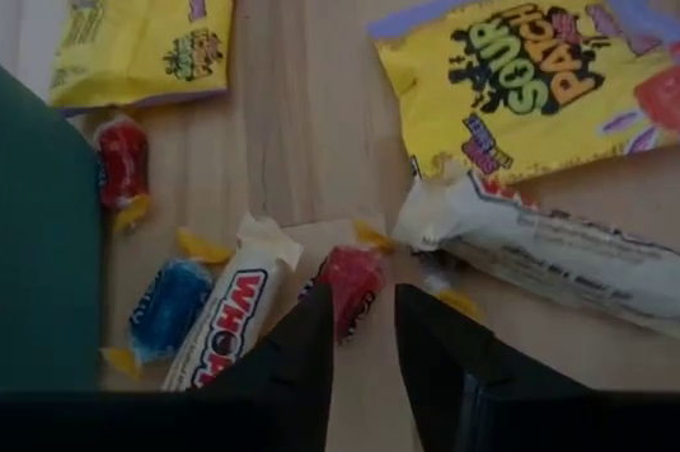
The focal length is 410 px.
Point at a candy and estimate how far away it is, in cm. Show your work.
Location: (223, 337)
Endpoints: (207, 300), (261, 326)
Apparent size = √((261 − 207)² + (326 − 300)²) = 60 px
True size ≈ 1.8 cm
Depth = focal length × true size / apparent size = 410 × 1.8 / 60 = 12.3 cm
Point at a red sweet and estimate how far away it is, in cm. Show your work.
Location: (352, 264)
Endpoints: (320, 272), (370, 305)
Apparent size = √((370 − 320)² + (305 − 272)²) = 60 px
True size ≈ 1.8 cm
Depth = focal length × true size / apparent size = 410 × 1.8 / 60 = 12.3 cm
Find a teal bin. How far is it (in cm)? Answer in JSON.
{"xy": [17, 344], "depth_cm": 10.6}
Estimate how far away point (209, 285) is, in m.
0.135
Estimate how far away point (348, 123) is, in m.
0.141
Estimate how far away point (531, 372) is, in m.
0.061
